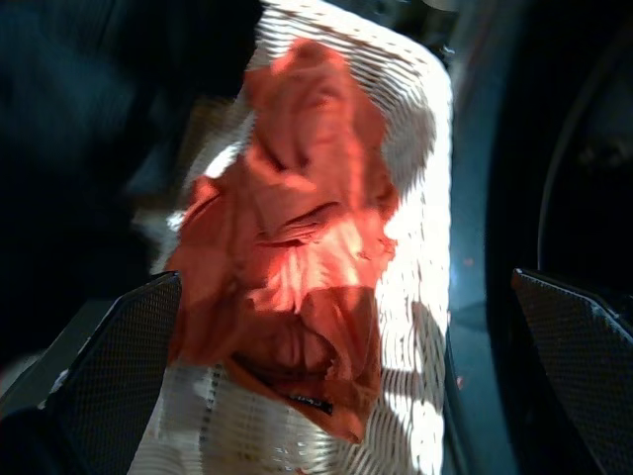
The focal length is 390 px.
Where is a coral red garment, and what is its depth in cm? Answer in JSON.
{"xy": [284, 251], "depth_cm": 21.6}
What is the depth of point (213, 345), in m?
0.202
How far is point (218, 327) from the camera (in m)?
0.203
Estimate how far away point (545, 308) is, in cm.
9.1
